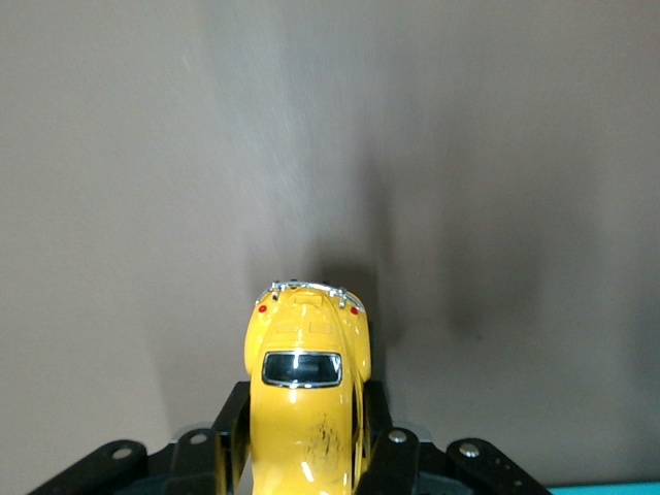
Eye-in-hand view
1. How far into the scene is the point at [380, 475], counting from the camera (mm)? Just the number.
91
2. Guess how far the point at [403, 249] is from the lens. [mm] Just the number.
189
3. Let me know the depth of the point at [326, 85]. [mm] Just the number.
176
4. need distance the point at [326, 85] to the point at [403, 249]
[mm] Just the number.
82
5. From the point at [541, 480], how far is the point at [395, 117] (mm)? Just the number.
203
